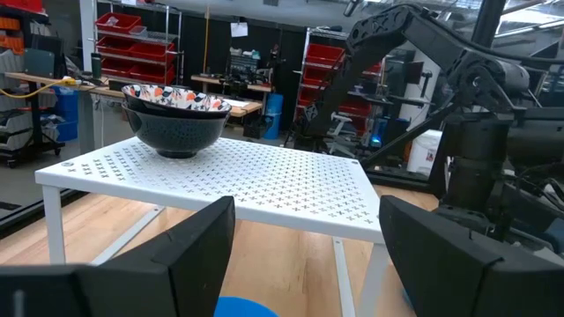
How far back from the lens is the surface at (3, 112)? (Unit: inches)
80.0
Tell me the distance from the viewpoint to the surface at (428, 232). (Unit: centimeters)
7.7
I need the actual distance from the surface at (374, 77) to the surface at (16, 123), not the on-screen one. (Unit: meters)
3.474
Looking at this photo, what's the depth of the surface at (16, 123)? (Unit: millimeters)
2136
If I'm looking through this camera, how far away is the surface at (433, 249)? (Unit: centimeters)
7.5
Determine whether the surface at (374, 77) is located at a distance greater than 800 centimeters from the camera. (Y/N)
N.
